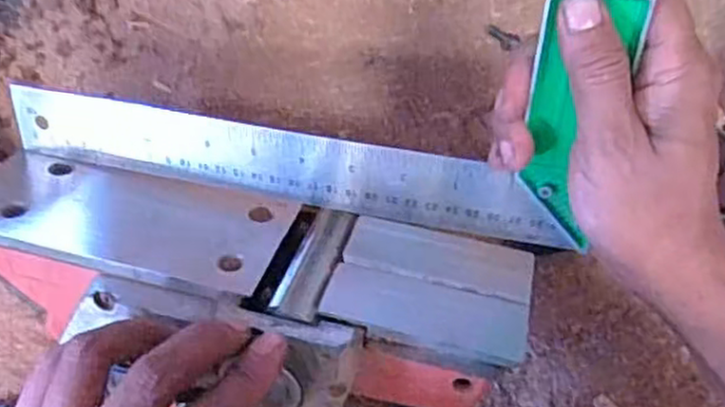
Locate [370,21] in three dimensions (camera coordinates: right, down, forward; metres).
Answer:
(0.005, -0.121, 0.463)

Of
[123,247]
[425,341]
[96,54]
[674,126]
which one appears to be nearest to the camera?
[674,126]

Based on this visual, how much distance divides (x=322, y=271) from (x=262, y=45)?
0.637 feet

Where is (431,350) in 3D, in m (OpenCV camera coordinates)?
(0.029, 0.062, 0.301)

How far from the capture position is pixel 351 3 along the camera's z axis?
463 mm

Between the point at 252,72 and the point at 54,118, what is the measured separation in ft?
0.43

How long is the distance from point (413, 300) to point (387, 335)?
0.077 ft

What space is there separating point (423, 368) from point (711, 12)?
1.070ft

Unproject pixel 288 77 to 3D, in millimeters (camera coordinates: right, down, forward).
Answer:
(-49, -83, 461)

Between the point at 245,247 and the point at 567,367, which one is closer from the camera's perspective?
the point at 245,247

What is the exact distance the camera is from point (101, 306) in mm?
321

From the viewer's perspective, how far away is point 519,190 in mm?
321

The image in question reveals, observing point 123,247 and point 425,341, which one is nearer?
point 425,341

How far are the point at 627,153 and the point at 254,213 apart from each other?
0.604ft

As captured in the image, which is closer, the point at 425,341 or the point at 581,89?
the point at 581,89

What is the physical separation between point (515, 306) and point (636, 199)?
8.1 centimetres

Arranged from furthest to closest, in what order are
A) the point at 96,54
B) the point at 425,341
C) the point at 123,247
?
the point at 96,54, the point at 123,247, the point at 425,341

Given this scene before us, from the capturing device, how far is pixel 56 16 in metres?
0.46

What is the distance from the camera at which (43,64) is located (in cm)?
45.9

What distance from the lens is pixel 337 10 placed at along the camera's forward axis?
18.21 inches

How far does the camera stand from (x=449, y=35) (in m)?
0.46

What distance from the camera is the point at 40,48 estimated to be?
1.503ft

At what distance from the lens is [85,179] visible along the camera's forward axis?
37.4 centimetres
